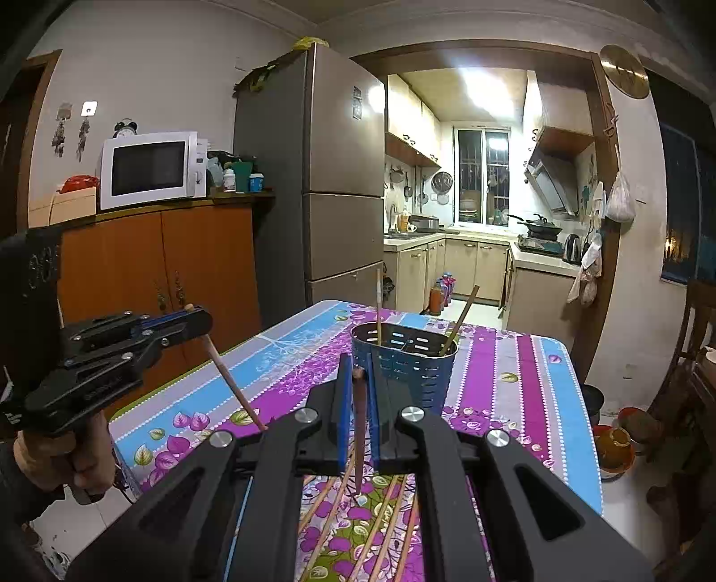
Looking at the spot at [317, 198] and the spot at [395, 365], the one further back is the spot at [317, 198].
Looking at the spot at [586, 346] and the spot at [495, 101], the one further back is the spot at [495, 101].
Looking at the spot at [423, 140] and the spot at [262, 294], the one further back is the spot at [423, 140].
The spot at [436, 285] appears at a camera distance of 2.82 m.
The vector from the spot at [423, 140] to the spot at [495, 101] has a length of 0.97 m.
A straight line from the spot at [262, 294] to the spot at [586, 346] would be 1.85 m long.
